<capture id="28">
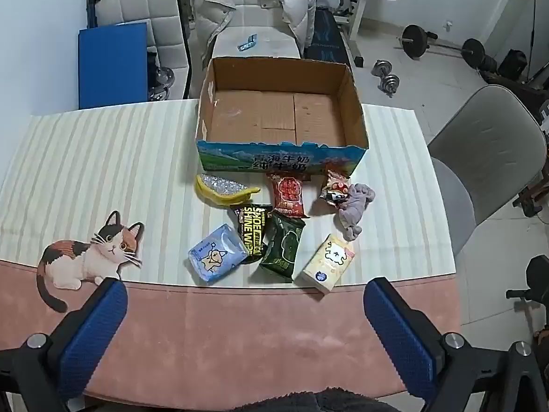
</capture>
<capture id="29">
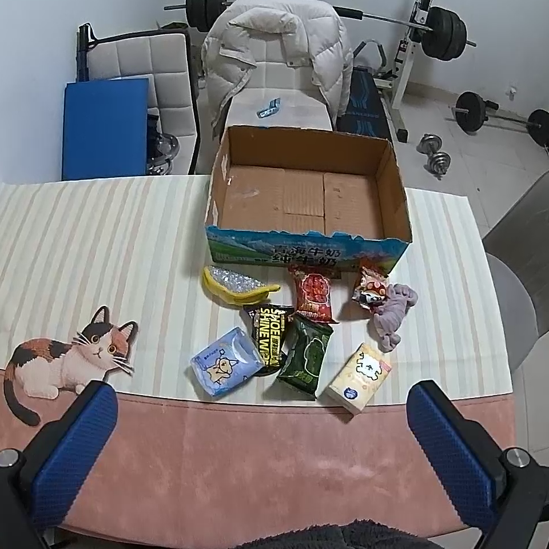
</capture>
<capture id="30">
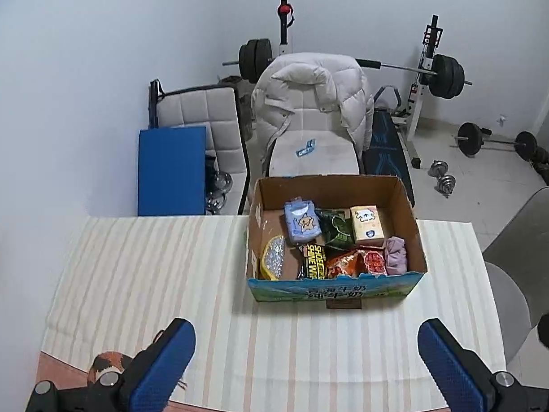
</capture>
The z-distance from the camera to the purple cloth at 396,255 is 550 millimetres.
